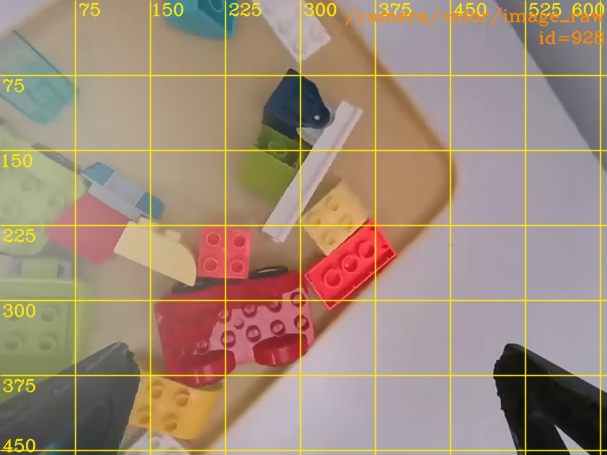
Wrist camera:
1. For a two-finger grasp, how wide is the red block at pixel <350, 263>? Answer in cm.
About 3 cm.
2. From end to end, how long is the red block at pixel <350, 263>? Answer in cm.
Approximately 6 cm.
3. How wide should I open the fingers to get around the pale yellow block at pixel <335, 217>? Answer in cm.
I'd put it at 3 cm.
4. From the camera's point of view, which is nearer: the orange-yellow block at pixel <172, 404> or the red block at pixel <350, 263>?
That's the orange-yellow block.
